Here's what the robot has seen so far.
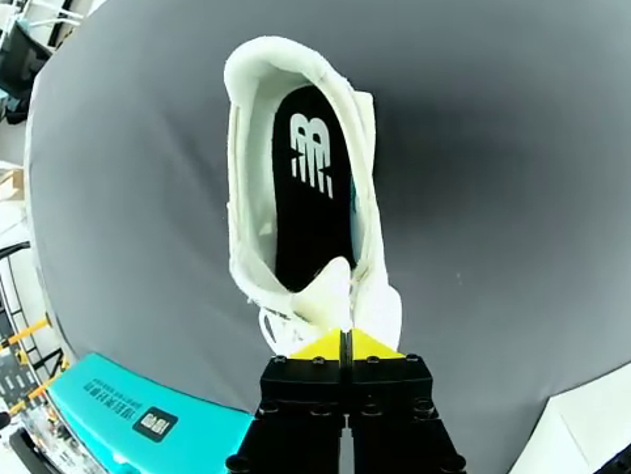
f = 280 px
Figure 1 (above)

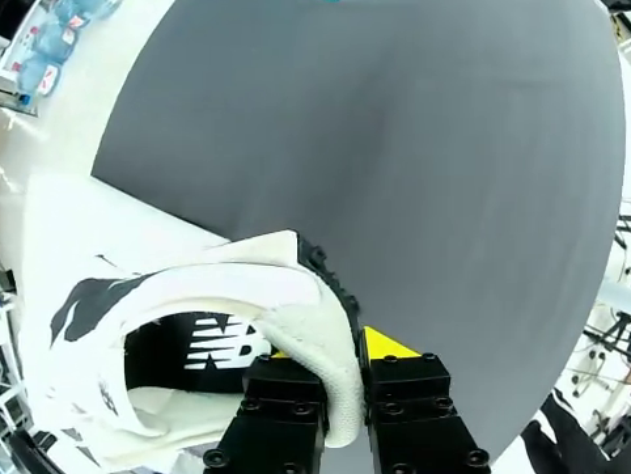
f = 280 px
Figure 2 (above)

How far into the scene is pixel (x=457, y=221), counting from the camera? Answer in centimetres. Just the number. 33.6
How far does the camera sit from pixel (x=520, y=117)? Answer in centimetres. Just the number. 31.2
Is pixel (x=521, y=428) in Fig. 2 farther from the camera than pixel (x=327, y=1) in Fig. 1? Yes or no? Yes
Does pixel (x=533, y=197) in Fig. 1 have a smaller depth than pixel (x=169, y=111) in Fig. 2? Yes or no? Yes
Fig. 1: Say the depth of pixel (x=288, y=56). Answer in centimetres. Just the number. 11.2
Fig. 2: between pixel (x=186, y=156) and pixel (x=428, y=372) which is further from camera pixel (x=186, y=156)
